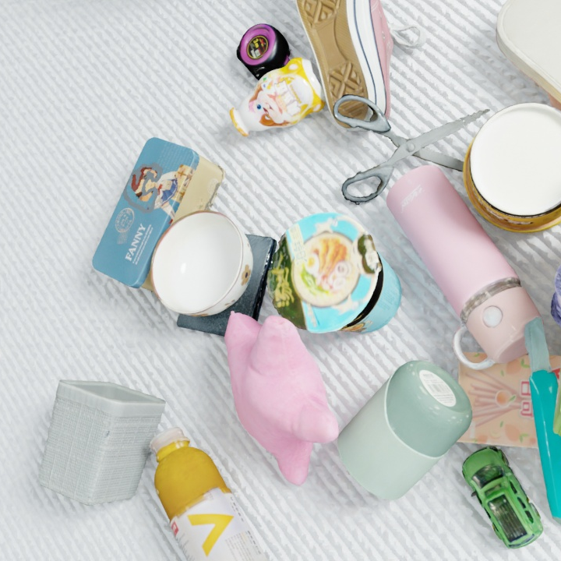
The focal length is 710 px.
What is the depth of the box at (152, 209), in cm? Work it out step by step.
Edge pixels: (189, 148), (126, 285)
Physical span across the view ≈ 17.3 cm
Span in the image = sqrt((189 - 126)^2 + (285 - 148)^2) = 151 px
Distance from the camera = focal length * physical span / span in the image = 710 * 17.3 / 151 = 81.3 cm
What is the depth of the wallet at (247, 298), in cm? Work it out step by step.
Edge pixels: (271, 237), (192, 330)
Physical span across the view ≈ 13.7 cm
Span in the image = sqrt((271 - 192)^2 + (330 - 237)^2) = 122 px
Distance from the camera = focal length * physical span / span in the image = 710 * 13.7 / 122 = 79.7 cm
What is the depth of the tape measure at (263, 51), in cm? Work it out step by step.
Edge pixels: (247, 30), (281, 67)
Physical span across the view ≈ 5.9 cm
Span in the image = sqrt((281 - 247)^2 + (67 - 30)^2) = 50 px
Distance from the camera = focal length * physical span / span in the image = 710 * 5.9 / 50 = 83.8 cm
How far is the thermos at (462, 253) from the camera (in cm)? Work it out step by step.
Edge pixels: (407, 171), (527, 354)
Physical span across the view ≈ 20.6 cm
Span in the image = sqrt((527 - 407)^2 + (354 - 171)^2) = 219 px
Distance from the camera = focal length * physical span / span in the image = 710 * 20.6 / 219 = 66.8 cm
